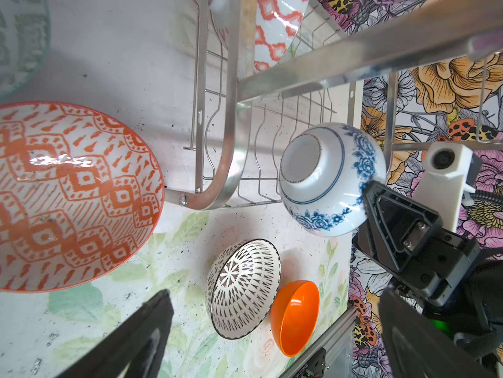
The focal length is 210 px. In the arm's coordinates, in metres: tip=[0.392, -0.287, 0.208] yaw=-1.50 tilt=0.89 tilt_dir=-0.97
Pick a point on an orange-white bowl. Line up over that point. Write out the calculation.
Orange-white bowl: at (64, 196)
Going straight down, the gripper lands at: (139, 226)
Error right in the picture ≈ -0.056 m
Error up in the picture ≈ 0.035 m
Picture right, in the arm's axes = (cos(yaw), sin(yaw)) = (cos(-1.50), sin(-1.50)) = (0.071, -0.997)
Picture up, in the arm's axes = (-sin(yaw), cos(yaw)) = (0.997, 0.071)
Move = error right × picture right + error up × picture up = -0.056 × (0.071, -0.997) + 0.035 × (0.997, 0.071) = (0.031, 0.058) m
Goal = tip + move = (0.392, -0.287) + (0.031, 0.058) = (0.423, -0.229) m
Length of the move = √(0.031² + 0.058²) = 0.066 m
Already lined up (within 0.02 m)? 0.066 ≥ 0.02, so no
